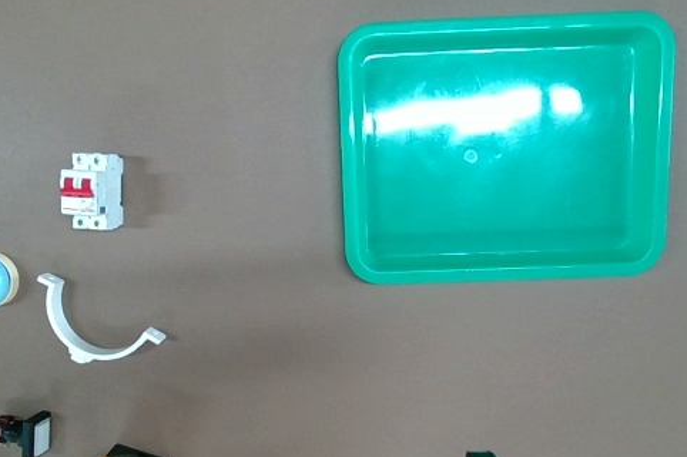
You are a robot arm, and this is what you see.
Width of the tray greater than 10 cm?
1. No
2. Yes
2.

